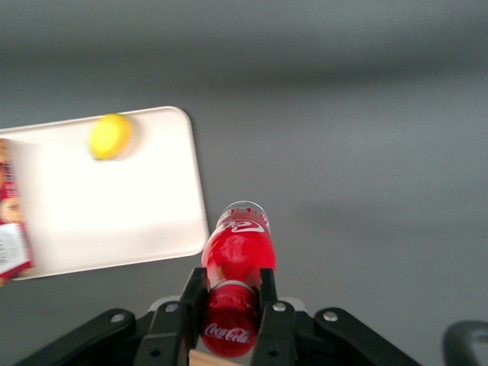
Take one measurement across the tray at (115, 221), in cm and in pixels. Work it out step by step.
Real size: about 31.2 cm
Opposite edges: (21, 203), (199, 178)
Size in the image = sqrt((199 - 21)^2 + (203 - 178)^2) = 180 px
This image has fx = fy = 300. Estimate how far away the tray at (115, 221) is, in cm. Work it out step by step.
Distance from the camera = focal length * real size / size in the image = 300 * 31.2 / 180 = 52.0 cm
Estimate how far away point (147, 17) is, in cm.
49.2
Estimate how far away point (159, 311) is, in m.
0.11
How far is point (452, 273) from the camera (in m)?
0.54
